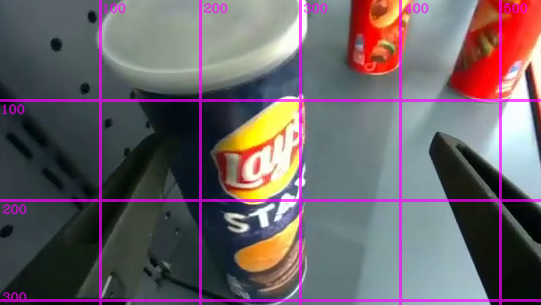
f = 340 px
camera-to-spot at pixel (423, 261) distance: 261mm
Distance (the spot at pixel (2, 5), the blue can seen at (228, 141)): 112mm
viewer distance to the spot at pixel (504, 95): 354mm
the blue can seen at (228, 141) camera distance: 116mm
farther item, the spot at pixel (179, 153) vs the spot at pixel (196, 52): the spot at pixel (179, 153)
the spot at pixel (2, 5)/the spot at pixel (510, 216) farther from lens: the spot at pixel (2, 5)
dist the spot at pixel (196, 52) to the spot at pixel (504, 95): 375mm
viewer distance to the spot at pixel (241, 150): 120mm
